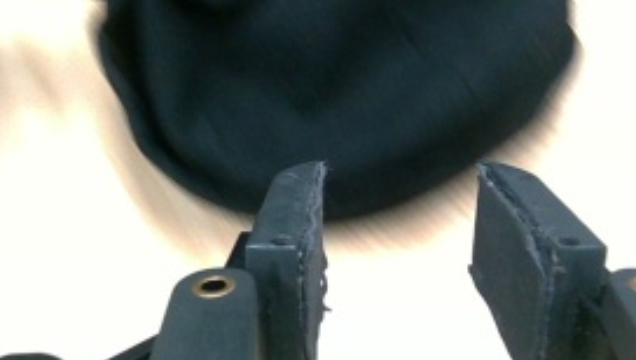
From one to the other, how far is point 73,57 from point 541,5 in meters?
0.244

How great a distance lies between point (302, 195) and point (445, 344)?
0.356 feet

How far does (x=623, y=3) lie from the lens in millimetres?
284

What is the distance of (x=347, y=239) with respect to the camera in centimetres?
20.0

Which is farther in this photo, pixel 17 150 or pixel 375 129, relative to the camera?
pixel 17 150

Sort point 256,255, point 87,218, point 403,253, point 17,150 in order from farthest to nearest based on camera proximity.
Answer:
point 17,150 → point 87,218 → point 403,253 → point 256,255

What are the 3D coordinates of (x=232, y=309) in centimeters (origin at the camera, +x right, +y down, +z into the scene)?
(-1.1, 1.6, 6.6)

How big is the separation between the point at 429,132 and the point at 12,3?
29.1 centimetres

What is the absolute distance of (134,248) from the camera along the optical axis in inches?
8.14

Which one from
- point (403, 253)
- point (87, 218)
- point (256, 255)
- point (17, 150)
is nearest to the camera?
point (256, 255)

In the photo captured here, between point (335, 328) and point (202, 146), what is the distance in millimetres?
88

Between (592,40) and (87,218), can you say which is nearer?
(87,218)

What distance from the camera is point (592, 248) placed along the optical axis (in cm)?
6.8

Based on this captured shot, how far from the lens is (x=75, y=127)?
255mm

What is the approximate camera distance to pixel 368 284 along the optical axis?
0.187 m

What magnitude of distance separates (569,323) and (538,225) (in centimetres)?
1.5

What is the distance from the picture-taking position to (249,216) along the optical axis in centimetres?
21.2

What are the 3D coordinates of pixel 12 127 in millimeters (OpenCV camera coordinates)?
(-148, -26, 259)

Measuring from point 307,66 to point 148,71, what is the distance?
0.207ft

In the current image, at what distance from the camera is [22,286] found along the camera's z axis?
0.201m

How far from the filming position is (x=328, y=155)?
0.655ft

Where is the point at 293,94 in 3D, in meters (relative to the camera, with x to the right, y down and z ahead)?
(-0.010, -0.035, 0.209)

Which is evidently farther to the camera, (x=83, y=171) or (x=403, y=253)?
(x=83, y=171)
